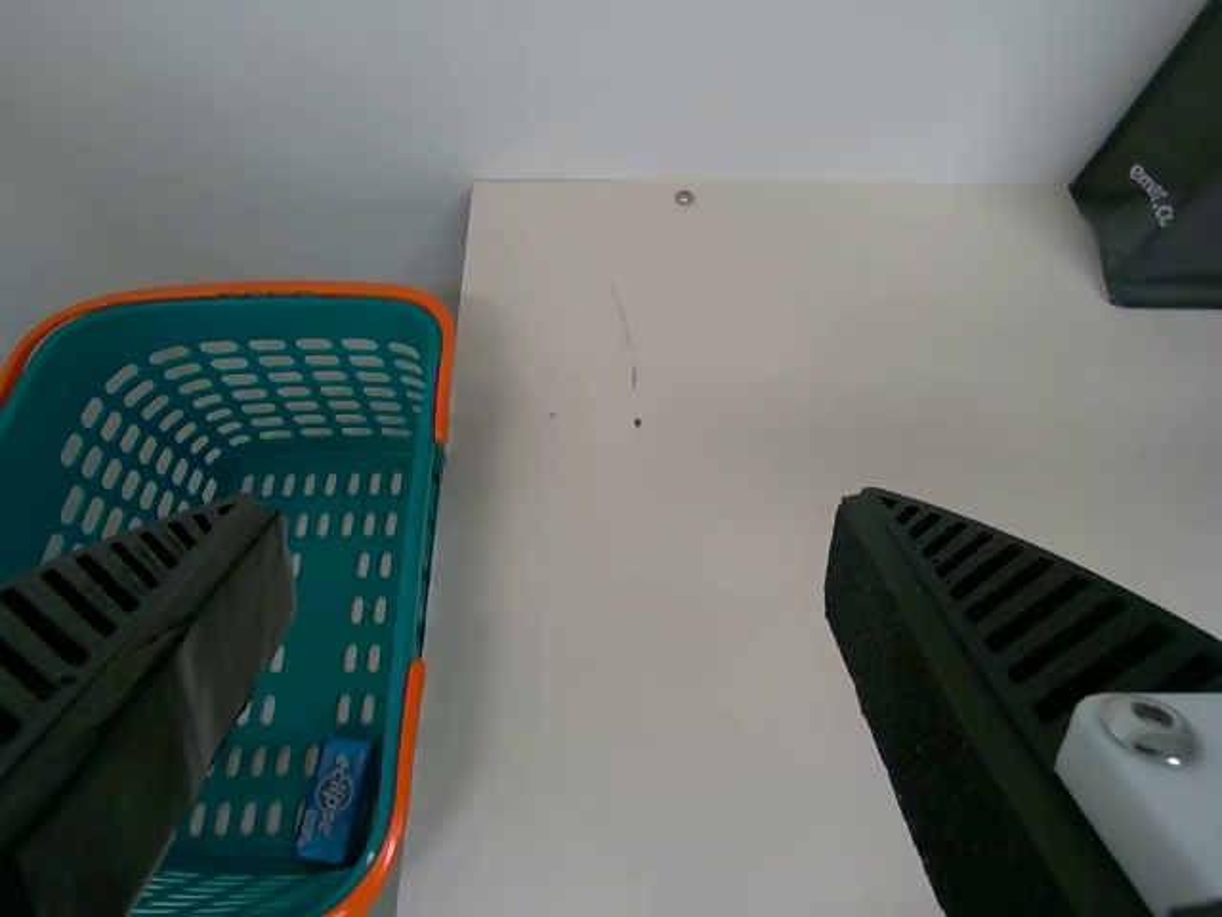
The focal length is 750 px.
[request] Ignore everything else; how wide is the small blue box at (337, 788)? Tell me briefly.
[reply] 1.6 inches, roughly.
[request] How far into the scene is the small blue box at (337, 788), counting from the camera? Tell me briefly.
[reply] Looks like 19.8 inches.
